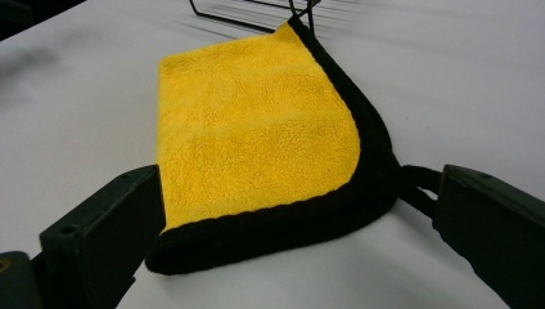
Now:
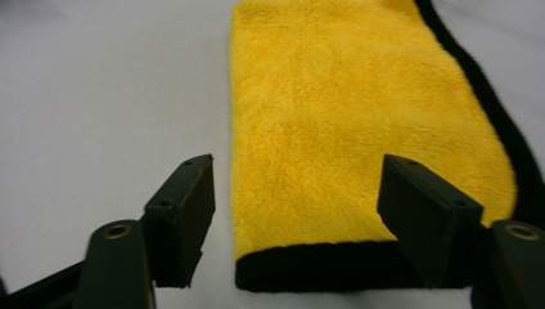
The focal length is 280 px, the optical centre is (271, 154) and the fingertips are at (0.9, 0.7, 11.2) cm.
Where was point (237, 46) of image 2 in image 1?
[162, 92]
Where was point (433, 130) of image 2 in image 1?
[303, 122]
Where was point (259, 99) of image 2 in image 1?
[174, 127]
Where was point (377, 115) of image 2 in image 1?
[264, 120]
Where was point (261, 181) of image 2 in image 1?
[171, 187]
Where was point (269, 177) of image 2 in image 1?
[178, 183]
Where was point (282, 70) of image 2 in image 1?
[195, 102]
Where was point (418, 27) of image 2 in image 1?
[301, 50]
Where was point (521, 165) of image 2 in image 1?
[364, 133]
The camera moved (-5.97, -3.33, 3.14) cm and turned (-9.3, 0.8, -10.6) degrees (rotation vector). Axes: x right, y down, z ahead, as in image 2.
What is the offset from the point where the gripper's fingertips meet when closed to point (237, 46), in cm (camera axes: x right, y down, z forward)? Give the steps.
Same point in image 1: (162, 92)
Lens distortion: small
Corrected for the turn = (162, 92) rotated by (9.3, -0.8, 10.6) degrees = (170, 21)
Parallax in x = 170 - 237 = -67 px
Pixels from centre = 170 - 271 = -101 px
Depth = (focal length · move right - pixels from centre · move ahead) / parallax = (280 · (-5.97) - (-101) · 3.14) / (-67) = (-1671.6 - (-317.14)) / (-67) = -1354.46 / (-67) = 20.2 cm
Right of the camera = (x - centre x) · depth / focal length = (237 - 271) · 20.2 / 280 = -2.5 cm
Down from the camera = (y - centre y) · depth / focal length = (46 - 154) · 20.2 / 280 = -7.8 cm
From the fingertips = (right, down, depth) - fingertips = (-2.5, -7.8, 20.2) - (0.9, 0.7, 11.2) = (-3.4, -8.5, 9.0) cm
Is that point where the fingertips would close? no
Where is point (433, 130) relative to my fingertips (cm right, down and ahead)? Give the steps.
Same point in image 1: (303, 122)
Lens distortion: small
Corrected for the turn = (303, 122) rotated by (9.3, -0.8, 10.6) degrees = (310, 81)
Parallax in x = 310 - 433 = -123 px
Pixels from centre = 310 - 271 = 39 px
Depth = (focal length · move right - pixels from centre · move ahead) / parallax = (280 · (-5.97) - 39 · 3.14) / (-123) = (-1671.6 - 122.46) / (-123) = -1794.06 / (-123) = 14.6 cm
Right of the camera = (x - centre x) · depth / focal length = (433 - 271) · 14.6 / 280 = 8.4 cm
Down from the camera = (y - centre y) · depth / focal length = (130 - 154) · 14.6 / 280 = -1.3 cm
From the fingertips = (right, down, depth) - fingertips = (8.4, -1.3, 14.6) - (0.9, 0.7, 11.2) = (7.5, -2.0, 3.4) cm
Is that point where the fingertips would close? no
